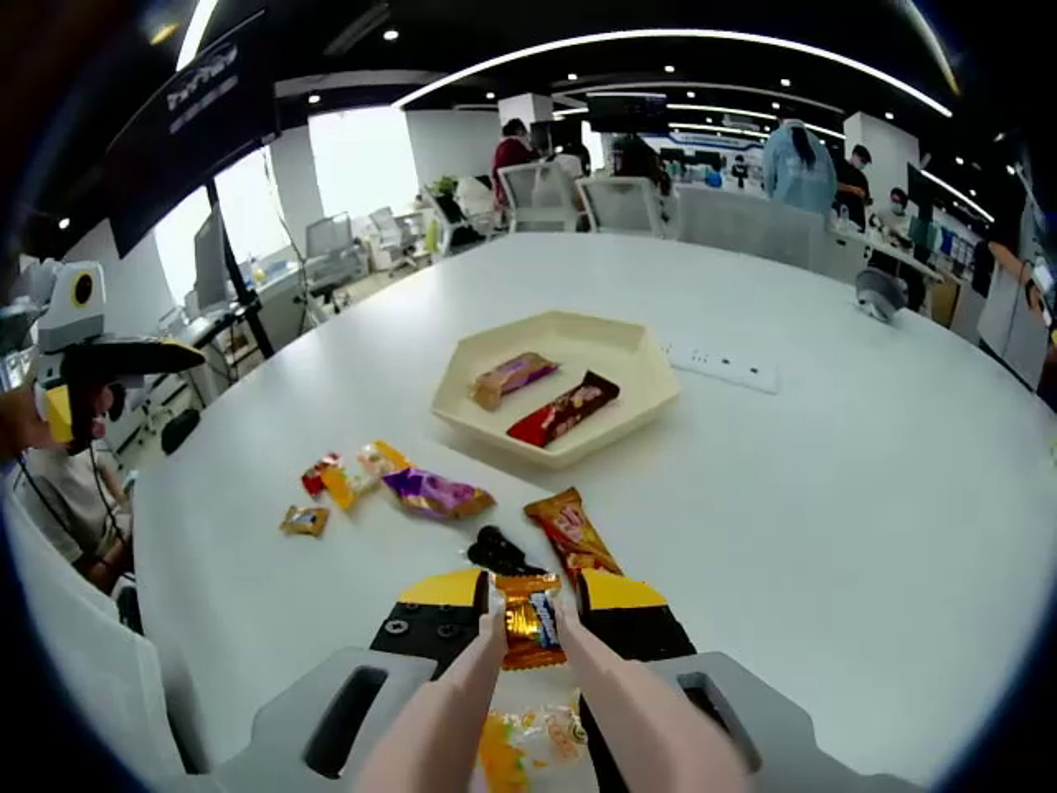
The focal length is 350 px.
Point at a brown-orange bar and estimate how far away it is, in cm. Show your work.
Pixel: (564, 526)
Opposite edges: (556, 550), (595, 528)
Size in the image = sqrt((595 - 556)^2 + (550 - 528)^2) = 45 px
Physical size ≈ 2.6 cm
Depth = focal length * physical size / size in the image = 350 * 2.6 / 45 = 20.2 cm
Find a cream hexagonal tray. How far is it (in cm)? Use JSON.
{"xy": [641, 369], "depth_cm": 31.7}
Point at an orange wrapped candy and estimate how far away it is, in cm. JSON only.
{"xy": [530, 622], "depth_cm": 10.2}
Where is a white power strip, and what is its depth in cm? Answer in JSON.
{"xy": [722, 369], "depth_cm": 32.3}
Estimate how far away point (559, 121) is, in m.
2.730
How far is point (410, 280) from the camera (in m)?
0.721
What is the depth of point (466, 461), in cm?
26.4
